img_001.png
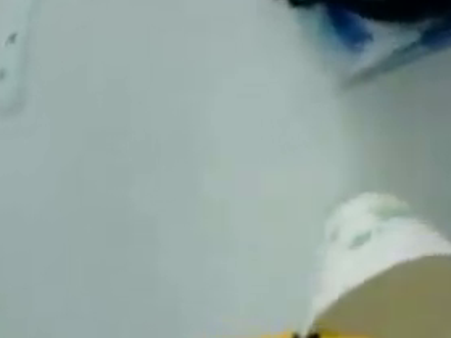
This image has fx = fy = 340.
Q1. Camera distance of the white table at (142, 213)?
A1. In this image, the depth of the white table at (142, 213) is roughly 21.8 centimeters.

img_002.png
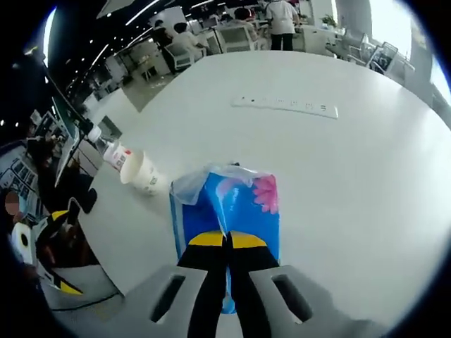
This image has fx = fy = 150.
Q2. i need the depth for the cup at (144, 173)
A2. The range from the camera to the cup at (144, 173) is 24.5 centimeters.

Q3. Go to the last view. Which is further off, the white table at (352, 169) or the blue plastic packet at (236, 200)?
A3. Of the white table at (352, 169) and the blue plastic packet at (236, 200), the more remote from the camera is the white table.

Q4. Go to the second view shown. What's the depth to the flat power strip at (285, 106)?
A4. The camera is separated from the flat power strip at (285, 106) by 34.3 centimeters.

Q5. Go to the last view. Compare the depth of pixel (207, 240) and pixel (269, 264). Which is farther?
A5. Between pixel (207, 240) and pixel (269, 264), the object deeper in the scene is pixel (207, 240).

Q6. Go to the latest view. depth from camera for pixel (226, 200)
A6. Pixel (226, 200) appears at a camera distance of 10.6 centimeters.

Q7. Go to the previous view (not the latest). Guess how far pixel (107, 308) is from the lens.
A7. The z-distance from the camera to pixel (107, 308) is 24.0 centimeters.

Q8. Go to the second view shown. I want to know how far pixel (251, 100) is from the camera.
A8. Along the camera's viewing axis, pixel (251, 100) is 38.7 centimeters out.

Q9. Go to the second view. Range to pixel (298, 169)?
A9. The camera is separated from pixel (298, 169) by 24.8 centimeters.

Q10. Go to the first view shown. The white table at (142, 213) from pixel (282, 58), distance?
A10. Measured point to point, the white table at (142, 213) and pixel (282, 58) are 12.8 centimeters apart.

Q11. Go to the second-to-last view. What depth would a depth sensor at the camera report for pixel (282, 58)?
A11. The depth at pixel (282, 58) is 18.0 centimeters.

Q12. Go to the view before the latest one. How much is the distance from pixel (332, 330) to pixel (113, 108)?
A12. Going straight from pixel (332, 330) to pixel (113, 108) covers 18.7 centimeters.

